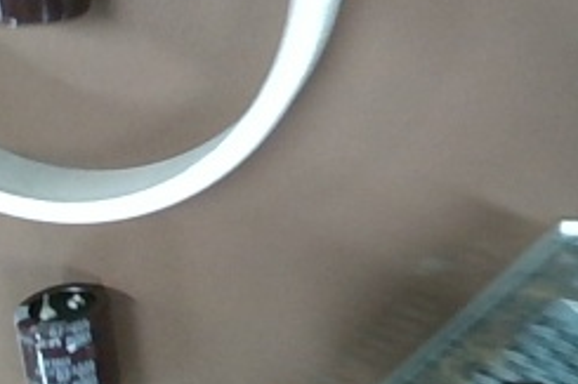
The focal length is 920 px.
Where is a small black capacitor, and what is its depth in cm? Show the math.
Pixel: (71, 363)
Edges: (27, 373), (115, 360)
Apparent size = sqrt((115 - 27)^2 + (373 - 360)^2) = 89 px
Actual size: about 2.7 cm
Depth = focal length * actual size / apparent size = 920 * 2.7 / 89 = 27.9 cm
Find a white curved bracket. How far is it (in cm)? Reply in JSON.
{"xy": [71, 194], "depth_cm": 27.5}
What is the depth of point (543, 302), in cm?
24.0
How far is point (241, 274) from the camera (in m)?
0.290
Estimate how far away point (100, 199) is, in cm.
26.8
